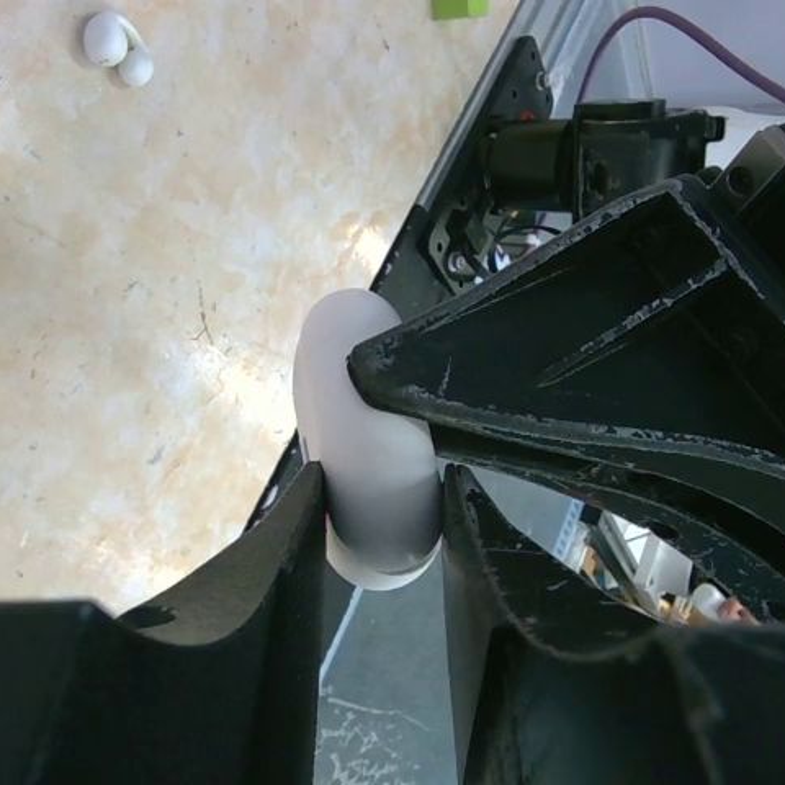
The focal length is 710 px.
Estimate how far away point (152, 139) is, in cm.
29.2
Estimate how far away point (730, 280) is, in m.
0.14
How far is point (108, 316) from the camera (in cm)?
29.1
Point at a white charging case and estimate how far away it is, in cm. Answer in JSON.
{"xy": [357, 409], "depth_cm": 14.0}
